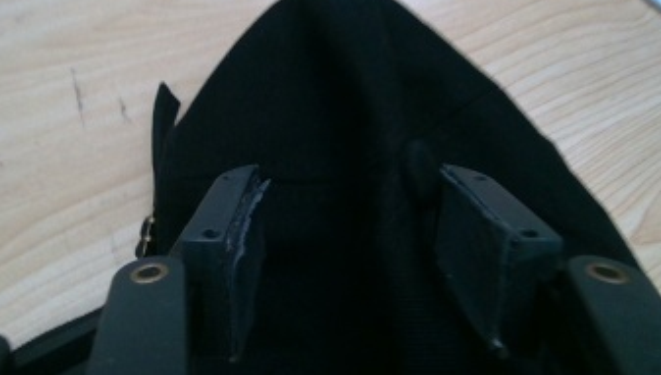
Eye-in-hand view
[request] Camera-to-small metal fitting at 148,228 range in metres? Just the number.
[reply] 0.185
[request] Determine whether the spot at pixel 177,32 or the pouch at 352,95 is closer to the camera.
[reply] pouch at 352,95
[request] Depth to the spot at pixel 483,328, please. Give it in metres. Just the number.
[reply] 0.082
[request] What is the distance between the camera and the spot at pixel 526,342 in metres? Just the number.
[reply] 0.077
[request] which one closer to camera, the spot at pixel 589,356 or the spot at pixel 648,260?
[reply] spot at pixel 589,356
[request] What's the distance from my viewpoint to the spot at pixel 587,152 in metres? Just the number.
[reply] 0.210
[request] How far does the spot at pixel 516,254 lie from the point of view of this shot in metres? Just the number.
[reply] 0.073
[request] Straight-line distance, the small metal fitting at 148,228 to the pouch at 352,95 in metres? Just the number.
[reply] 0.106
